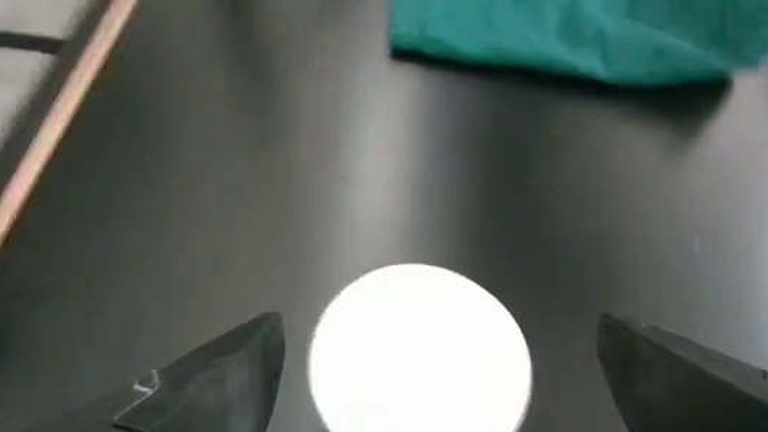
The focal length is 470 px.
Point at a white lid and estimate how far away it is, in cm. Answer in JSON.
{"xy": [420, 367], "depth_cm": 9.7}
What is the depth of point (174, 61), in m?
0.281
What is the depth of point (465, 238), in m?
0.238
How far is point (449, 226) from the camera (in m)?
0.240
